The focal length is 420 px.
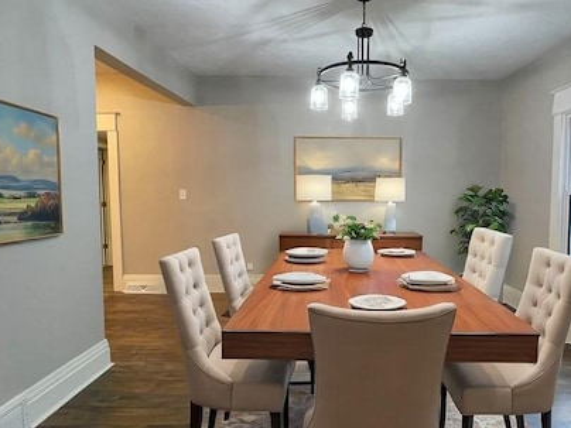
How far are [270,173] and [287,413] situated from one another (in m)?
3.22

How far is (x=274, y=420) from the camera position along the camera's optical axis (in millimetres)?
1783

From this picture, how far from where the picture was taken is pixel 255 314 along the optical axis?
164cm

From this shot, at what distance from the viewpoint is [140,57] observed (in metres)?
3.57

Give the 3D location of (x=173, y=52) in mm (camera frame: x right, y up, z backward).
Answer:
(-1015, 1501, -4129)

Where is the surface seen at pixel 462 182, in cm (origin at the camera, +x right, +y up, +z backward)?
(213, 37, -483)

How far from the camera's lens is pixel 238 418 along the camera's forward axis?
2.43 m

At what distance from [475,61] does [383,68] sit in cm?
91

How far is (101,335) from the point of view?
3.11m

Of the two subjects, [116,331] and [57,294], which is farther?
[116,331]

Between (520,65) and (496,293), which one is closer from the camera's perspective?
(496,293)

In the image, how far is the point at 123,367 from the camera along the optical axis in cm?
314

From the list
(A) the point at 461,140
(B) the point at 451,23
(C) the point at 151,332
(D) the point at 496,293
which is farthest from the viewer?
(A) the point at 461,140

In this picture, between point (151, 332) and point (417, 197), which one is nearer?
point (151, 332)

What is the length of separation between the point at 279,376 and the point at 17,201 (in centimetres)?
158

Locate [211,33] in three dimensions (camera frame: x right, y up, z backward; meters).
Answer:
(-0.58, 1.47, -3.56)

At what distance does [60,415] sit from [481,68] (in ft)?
15.0

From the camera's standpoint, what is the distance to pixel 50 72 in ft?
8.40

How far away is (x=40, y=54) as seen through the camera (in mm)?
2482

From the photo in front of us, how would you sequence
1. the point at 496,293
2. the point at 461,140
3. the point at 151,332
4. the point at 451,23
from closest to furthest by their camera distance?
the point at 496,293, the point at 451,23, the point at 151,332, the point at 461,140

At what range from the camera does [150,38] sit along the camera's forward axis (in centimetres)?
370

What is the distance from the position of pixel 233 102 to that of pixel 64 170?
2.66m

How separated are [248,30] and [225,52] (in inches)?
27.6
